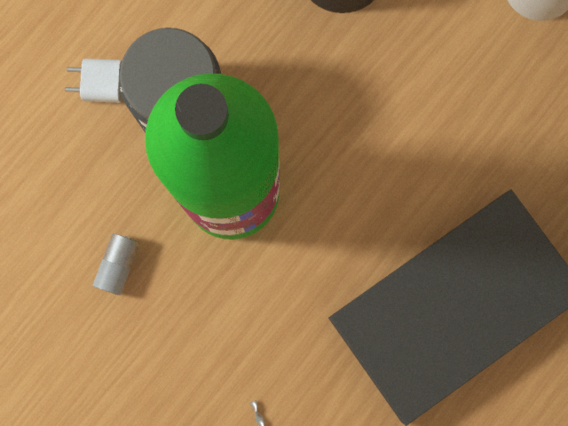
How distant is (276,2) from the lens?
33.25 inches

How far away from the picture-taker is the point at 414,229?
817 millimetres

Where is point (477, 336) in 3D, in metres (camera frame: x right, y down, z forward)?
(0.167, 0.107, 0.772)

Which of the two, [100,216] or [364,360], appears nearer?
[364,360]

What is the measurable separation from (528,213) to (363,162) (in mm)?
154

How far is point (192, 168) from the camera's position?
55.6 cm

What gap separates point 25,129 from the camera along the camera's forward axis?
2.717 feet

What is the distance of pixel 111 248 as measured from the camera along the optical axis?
2.591 feet

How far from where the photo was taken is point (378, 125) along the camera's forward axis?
82.9 cm

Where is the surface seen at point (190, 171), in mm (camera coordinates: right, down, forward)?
(-59, -26, 560)

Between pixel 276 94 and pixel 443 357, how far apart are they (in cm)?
28.2

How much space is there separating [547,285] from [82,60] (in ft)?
1.507

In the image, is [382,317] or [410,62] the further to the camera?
[410,62]

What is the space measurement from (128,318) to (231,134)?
320 mm

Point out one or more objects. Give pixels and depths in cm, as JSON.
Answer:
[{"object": "bottle", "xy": [216, 153], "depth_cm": 54.4}, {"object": "battery", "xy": [116, 264], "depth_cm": 78.7}]

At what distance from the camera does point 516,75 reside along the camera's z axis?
2.742ft

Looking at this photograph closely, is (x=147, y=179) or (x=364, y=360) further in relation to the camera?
(x=147, y=179)

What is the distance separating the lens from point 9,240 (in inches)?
32.08
